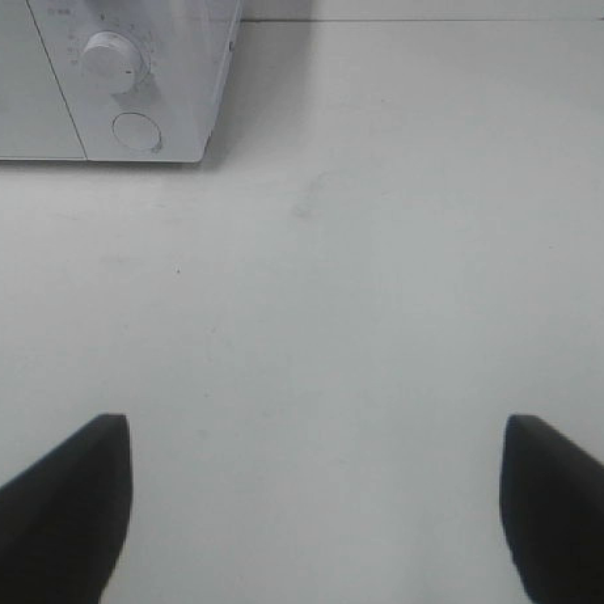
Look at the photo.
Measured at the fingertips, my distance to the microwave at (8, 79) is 45 centimeters.
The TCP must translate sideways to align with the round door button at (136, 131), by 13 centimeters to the left.
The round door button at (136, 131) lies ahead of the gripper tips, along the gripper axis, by 41 centimeters.
